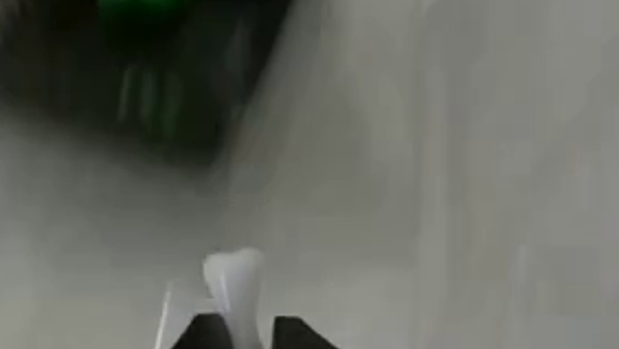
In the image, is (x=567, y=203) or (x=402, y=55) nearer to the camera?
(x=567, y=203)

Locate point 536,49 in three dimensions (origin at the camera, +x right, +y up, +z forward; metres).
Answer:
(0.073, 0.041, 0.254)

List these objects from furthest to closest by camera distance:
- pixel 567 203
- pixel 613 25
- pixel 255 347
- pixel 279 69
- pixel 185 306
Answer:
pixel 613 25
pixel 279 69
pixel 567 203
pixel 185 306
pixel 255 347

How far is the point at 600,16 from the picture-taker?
26.5 cm

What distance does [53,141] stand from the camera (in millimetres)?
217

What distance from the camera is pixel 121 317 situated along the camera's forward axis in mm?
185

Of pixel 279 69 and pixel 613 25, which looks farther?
pixel 613 25

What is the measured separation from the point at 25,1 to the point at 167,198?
0.298ft

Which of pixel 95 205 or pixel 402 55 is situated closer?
pixel 95 205

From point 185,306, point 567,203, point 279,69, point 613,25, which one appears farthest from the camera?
point 613,25

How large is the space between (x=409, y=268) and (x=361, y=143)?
44 millimetres

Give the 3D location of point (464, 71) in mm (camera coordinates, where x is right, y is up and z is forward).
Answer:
(49, 33, 246)

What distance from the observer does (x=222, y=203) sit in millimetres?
209

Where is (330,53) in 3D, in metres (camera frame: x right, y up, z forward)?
(0.006, 0.040, 0.247)

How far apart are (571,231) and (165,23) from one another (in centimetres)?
14.4

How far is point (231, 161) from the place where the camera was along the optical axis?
0.714ft

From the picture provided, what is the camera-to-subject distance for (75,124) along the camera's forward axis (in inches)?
8.00

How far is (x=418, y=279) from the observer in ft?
0.655

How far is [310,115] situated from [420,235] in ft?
0.173

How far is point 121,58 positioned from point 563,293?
151mm

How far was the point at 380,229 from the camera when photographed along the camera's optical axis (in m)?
0.208

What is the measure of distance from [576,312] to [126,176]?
13.0 centimetres

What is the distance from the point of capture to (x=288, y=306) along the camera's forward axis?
19.2cm
